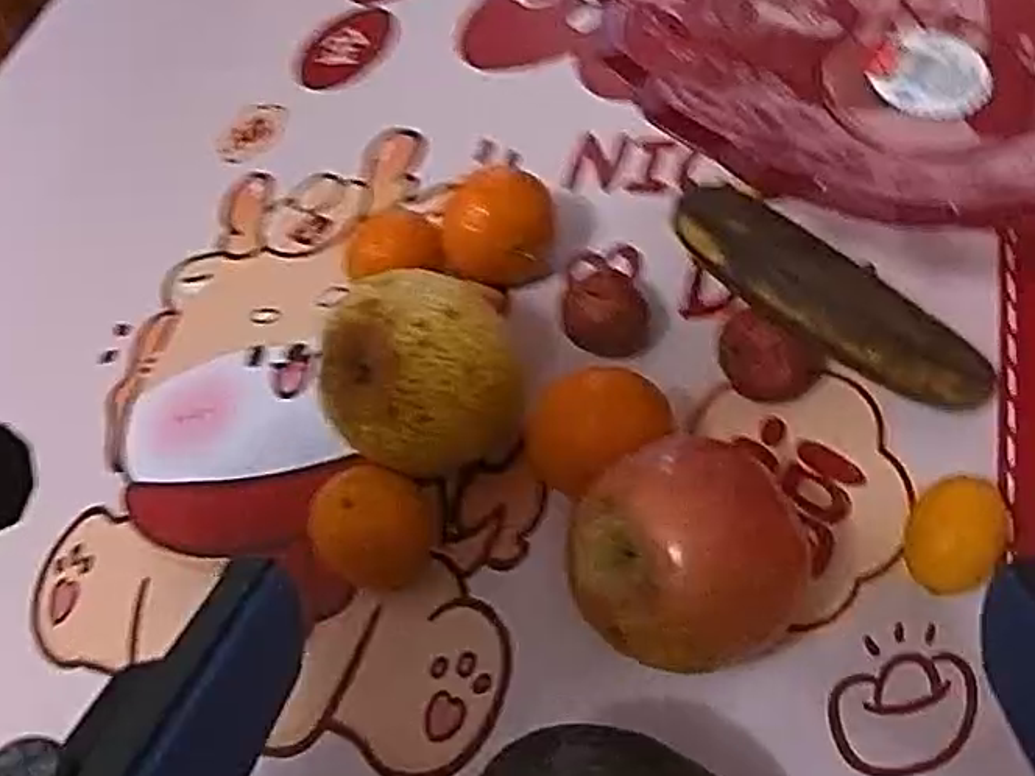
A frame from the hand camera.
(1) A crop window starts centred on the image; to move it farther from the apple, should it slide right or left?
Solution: Left.
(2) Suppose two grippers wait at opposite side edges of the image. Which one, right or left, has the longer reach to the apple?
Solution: Left.
